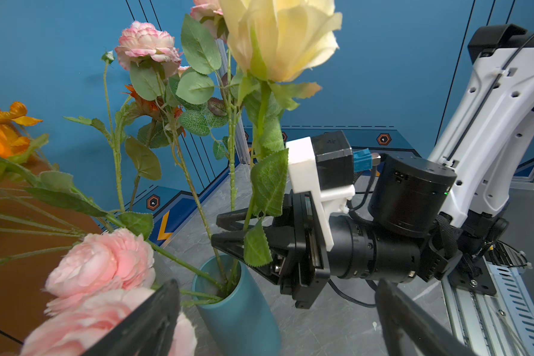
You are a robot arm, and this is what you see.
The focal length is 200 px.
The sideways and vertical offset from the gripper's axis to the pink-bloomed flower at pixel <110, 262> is 131mm left and 43mm down.
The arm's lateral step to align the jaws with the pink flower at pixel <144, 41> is 164mm left.
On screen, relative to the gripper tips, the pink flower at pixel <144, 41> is higher.
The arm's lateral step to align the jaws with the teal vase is 46mm left.
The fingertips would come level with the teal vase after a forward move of 93mm.
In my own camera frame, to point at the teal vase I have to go down.
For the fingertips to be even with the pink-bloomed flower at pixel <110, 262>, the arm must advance 54mm.
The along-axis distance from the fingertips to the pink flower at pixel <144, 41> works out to 236mm.
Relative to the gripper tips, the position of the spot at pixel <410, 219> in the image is higher.
